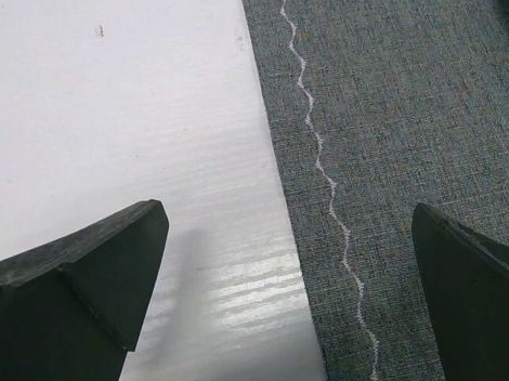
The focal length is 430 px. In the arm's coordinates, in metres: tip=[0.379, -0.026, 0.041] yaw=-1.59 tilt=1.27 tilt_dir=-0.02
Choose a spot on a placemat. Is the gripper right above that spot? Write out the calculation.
Placemat: at (407, 91)
Going straight down, the gripper lands at: (289, 229)
Error right in the image ~ 0.055 m
Error up in the image ~ 0.067 m
Image right, in the arm's axes = (cos(yaw), sin(yaw)) = (cos(-1.59), sin(-1.59)) = (-0.019, -1.000)
Image up, in the arm's axes = (-sin(yaw), cos(yaw)) = (1.000, -0.019)
Move = error right * image right + error up * image up = 0.055 * (-0.019, -1.000) + 0.067 * (1.000, -0.019) = (0.066, -0.056) m
New position = tip + move = (0.379, -0.026) + (0.066, -0.056) = (0.445, -0.082) m
Distance to move = sqrt(0.066**2 + (-0.056)**2) = 0.087 m
Lined up (within 0.02 m)? 0.087 >= 0.02, so no
